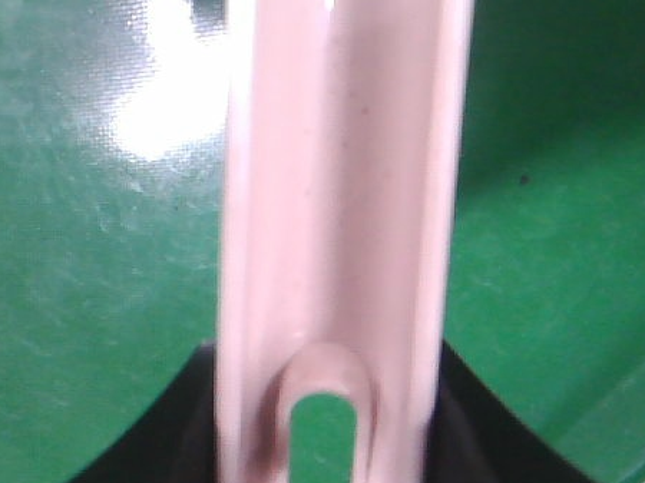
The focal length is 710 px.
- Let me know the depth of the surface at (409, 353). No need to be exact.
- 4 inches
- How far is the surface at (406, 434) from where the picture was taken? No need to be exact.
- 3 inches
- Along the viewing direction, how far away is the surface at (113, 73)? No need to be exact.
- 7 inches
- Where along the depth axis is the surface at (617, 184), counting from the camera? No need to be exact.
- 7 inches
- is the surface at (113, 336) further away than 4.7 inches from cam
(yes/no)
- Yes
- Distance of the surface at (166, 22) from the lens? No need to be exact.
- 6 inches
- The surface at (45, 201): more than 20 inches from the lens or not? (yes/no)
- No
